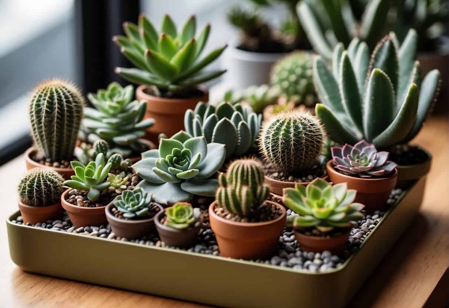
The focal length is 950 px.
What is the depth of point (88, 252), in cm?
100.2
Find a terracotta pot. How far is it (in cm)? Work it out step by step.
Position in the image: (247, 235)
Edges: (215, 234), (278, 236)
Apparent size = sqrt((278 - 215)^2 + (236 - 234)^2) = 63 px
Actual size: about 6.4 cm
Distance from the camera = focal length * actual size / apparent size = 950 * 6.4 / 63 = 96.5 cm
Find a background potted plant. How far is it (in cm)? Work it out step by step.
Position in the image: (167, 69)
Edges: (164, 17), (177, 131)
Apparent size = sqrt((177 - 164)^2 + (131 - 17)^2) = 115 px
Actual size: about 14.6 cm
Distance from the camera = focal length * actual size / apparent size = 950 * 14.6 / 115 = 120.6 cm
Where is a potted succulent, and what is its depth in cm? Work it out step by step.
Position in the image: (378, 99)
Edges: (337, 46), (429, 168)
Apparent size = sqrt((429 - 337)^2 + (168 - 46)^2) = 153 px
Actual size: about 18.4 cm
Distance from the camera = focal length * actual size / apparent size = 950 * 18.4 / 153 = 114.2 cm
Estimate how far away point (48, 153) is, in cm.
114.0
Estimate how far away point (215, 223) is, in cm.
96.2
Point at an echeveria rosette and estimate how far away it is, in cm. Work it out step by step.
Position in the image: (180, 168)
Edges: (137, 185), (225, 155)
Apparent size = sqrt((225 - 137)^2 + (185 - 155)^2) = 93 px
Actual size: about 10.1 cm
Distance from the camera = focal length * actual size / apparent size = 950 * 10.1 / 93 = 103.2 cm
